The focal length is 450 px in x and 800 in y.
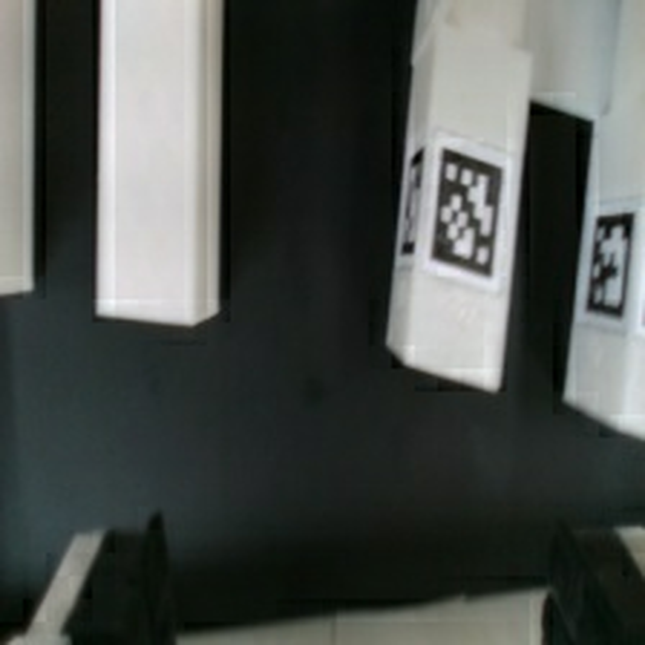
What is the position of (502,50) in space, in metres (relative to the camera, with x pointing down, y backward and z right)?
(-0.046, -0.139, 0.053)

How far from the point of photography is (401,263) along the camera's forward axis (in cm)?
15.9

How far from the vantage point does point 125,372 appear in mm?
174

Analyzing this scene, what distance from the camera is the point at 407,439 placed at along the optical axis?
175mm

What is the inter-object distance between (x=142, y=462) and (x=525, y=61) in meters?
0.156

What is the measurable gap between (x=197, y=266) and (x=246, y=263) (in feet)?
0.093

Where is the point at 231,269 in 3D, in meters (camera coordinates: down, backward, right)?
(-0.010, -0.172, -0.036)

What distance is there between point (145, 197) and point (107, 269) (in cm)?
1.7

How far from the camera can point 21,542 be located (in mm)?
176

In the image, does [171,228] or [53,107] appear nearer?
[171,228]

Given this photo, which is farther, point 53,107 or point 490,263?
point 53,107

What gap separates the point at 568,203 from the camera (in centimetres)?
17.1

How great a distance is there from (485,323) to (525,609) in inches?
3.00

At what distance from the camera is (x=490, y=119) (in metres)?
0.140

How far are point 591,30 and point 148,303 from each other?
0.539ft

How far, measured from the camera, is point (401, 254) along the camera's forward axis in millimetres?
160

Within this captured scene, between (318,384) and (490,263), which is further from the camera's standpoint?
(318,384)

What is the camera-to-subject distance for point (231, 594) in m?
0.177

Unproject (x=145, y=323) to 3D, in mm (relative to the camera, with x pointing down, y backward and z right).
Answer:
(1, -173, -69)

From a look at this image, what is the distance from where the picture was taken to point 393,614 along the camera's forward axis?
6.96 inches

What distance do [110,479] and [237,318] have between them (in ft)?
0.197
